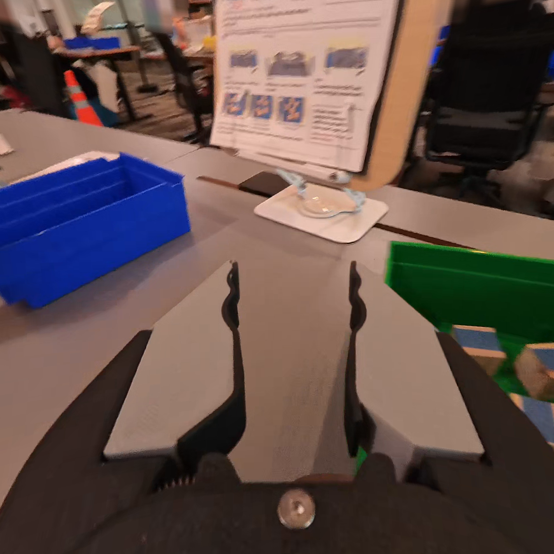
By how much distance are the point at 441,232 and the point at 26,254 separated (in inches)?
24.01

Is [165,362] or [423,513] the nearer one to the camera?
[423,513]

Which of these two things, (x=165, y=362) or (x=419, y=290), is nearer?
(x=165, y=362)

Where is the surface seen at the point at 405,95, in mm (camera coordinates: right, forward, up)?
(151, 365, 207)

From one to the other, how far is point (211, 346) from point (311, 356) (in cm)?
28.6

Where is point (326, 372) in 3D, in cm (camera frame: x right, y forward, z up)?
(5.6, 33.8, -10.7)

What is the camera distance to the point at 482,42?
4.624ft

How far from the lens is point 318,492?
0.049 metres

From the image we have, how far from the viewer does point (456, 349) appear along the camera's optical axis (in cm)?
8.2

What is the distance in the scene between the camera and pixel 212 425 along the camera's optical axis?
0.066 metres

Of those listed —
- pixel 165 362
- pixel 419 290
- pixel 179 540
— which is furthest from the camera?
pixel 419 290

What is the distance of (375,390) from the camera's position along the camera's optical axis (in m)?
0.071

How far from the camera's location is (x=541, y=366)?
0.276m

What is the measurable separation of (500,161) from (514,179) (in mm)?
887

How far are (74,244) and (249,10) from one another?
1.336ft

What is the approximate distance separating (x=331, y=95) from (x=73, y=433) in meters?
0.458

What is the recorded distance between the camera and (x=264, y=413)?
0.308m

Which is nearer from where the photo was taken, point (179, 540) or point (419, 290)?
point (179, 540)

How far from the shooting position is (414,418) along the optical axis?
0.211 ft

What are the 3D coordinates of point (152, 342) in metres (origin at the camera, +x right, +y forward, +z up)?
(-0.034, 0.089, -0.019)

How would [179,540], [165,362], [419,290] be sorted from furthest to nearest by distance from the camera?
[419,290] → [165,362] → [179,540]

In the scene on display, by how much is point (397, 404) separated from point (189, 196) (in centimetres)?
71.0

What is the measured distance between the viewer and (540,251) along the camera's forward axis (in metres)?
0.469
